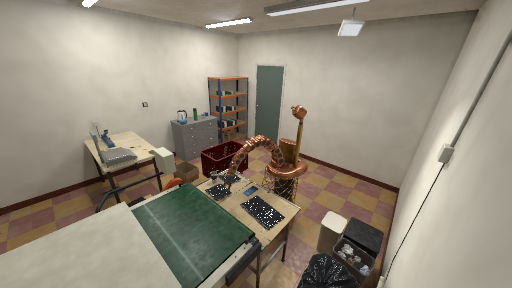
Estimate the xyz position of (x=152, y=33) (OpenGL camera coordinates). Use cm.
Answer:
(-182.4, 194.7, -317.0)

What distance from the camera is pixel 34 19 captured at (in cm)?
221.8

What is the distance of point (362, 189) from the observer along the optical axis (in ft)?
10.748

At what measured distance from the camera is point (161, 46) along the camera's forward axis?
3.333 m

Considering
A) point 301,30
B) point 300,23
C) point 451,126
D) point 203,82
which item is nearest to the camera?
point 451,126

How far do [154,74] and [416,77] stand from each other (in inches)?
170.64

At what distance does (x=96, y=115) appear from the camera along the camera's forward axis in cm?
292.4

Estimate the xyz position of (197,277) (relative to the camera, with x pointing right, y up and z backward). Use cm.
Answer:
(-33.1, -75.6, -101.9)

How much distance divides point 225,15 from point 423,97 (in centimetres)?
323.9

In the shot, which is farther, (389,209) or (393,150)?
(393,150)

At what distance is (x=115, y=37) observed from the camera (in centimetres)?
282.2

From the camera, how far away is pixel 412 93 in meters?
2.711

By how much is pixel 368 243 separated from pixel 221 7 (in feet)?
10.769

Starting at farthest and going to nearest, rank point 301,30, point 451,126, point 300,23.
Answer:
point 301,30 > point 300,23 > point 451,126

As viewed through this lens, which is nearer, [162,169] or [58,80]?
[162,169]

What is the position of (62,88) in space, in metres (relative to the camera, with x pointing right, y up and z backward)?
(-2.752, 0.789, -2.558)

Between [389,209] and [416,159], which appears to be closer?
[416,159]

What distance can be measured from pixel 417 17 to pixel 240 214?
135.18 inches

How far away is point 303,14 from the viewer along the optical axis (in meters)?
2.613

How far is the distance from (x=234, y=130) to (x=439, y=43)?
4.082 m

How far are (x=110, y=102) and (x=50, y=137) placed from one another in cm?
90.5

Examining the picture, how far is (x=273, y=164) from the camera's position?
6.882 ft

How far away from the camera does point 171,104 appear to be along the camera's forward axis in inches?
148.91
